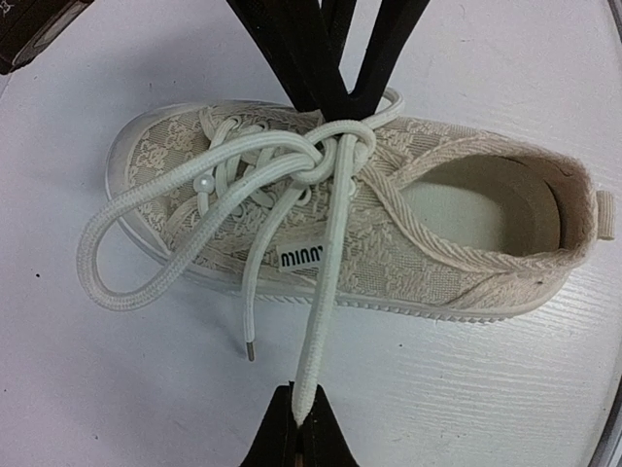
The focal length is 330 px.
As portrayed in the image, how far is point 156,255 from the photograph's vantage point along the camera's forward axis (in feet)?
0.496

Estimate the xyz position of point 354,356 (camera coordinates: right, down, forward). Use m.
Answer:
(0.027, 0.067, 0.163)

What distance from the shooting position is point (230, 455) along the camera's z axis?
0.541 feet

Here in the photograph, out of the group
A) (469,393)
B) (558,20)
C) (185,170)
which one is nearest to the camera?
(185,170)

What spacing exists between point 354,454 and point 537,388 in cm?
11.0

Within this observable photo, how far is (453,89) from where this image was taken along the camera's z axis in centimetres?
17.9

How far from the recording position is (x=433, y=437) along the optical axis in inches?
5.71

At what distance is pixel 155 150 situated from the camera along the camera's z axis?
159 mm

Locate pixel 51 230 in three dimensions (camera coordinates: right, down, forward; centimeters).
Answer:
(-21.5, 0.2, 22.9)

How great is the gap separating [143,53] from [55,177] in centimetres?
13.6

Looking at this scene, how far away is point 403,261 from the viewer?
0.336 feet

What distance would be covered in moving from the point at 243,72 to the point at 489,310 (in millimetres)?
207

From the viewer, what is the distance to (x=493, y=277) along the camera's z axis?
95 millimetres

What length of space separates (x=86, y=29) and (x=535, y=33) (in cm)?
44.4

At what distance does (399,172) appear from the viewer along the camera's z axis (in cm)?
10.8

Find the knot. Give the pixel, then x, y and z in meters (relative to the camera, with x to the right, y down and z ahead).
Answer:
(325, 161), at (0.007, -0.021, 0.104)

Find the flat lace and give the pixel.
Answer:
(325, 281)

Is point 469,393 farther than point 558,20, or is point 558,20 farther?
point 558,20

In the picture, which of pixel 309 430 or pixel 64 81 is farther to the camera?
pixel 64 81
